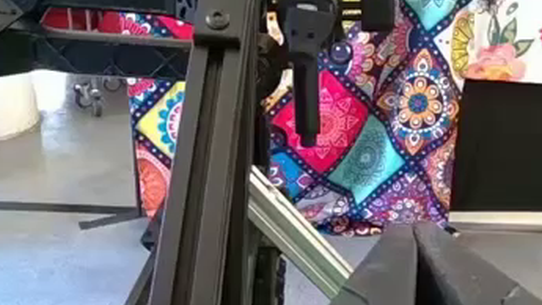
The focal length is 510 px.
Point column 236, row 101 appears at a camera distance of 21.1 centimetres.
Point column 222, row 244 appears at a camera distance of 19.1 centimetres.
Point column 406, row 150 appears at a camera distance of 198.3 centimetres.
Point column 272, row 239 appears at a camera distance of 30.8 centimetres.
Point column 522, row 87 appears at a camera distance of 200.2 centimetres.
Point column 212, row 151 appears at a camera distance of 20.5 centimetres.
